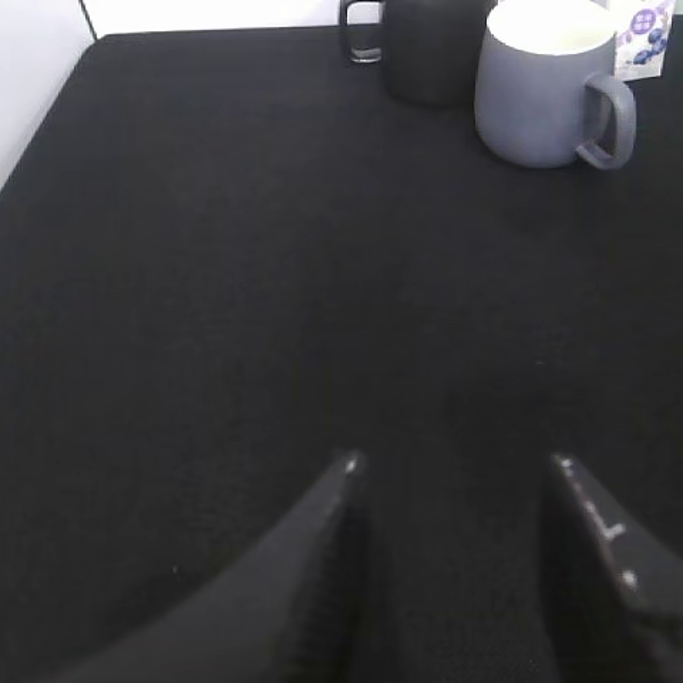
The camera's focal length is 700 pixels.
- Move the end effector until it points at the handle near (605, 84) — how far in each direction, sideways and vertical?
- Right 9.3 cm; up 5.3 cm
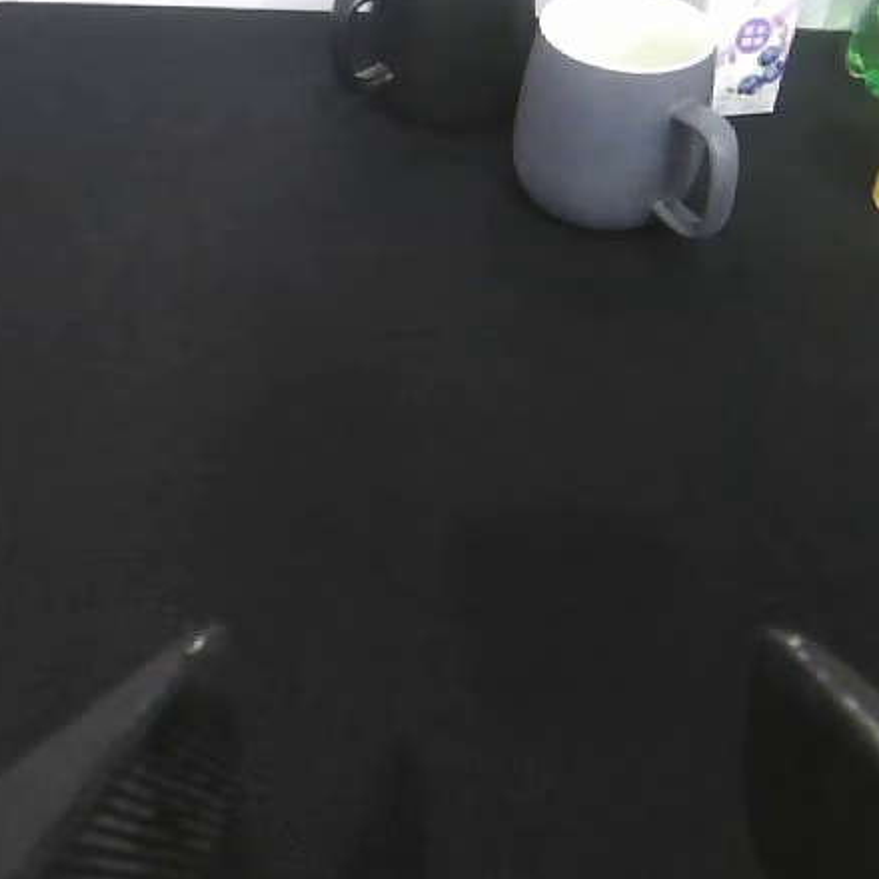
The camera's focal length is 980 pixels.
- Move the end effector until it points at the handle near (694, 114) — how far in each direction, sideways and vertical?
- Right 9.1 cm; up 5.0 cm
